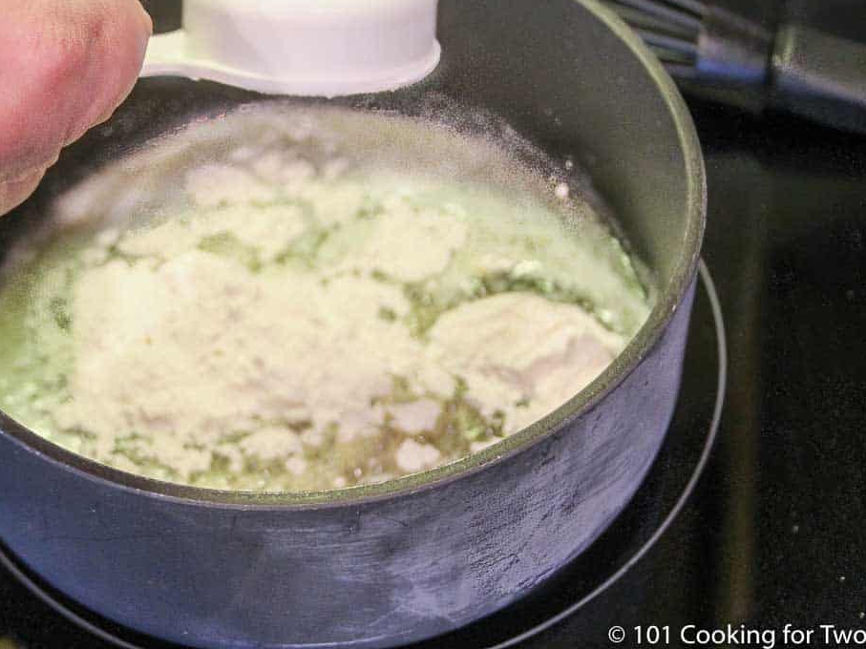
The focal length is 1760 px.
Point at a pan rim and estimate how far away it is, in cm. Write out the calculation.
Position in the image: (469, 461)
Opposite edges: (28, 450), (681, 101)
Apparent size = sqrt((681 - 28)^2 + (450 - 101)^2) = 740 px
Actual size ≈ 17.5 cm
Depth = focal length * actual size / apparent size = 1760 * 17.5 / 740 = 41.6 cm
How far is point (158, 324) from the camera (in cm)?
56.9
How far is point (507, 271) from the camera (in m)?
0.59
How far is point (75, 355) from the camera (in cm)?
56.5
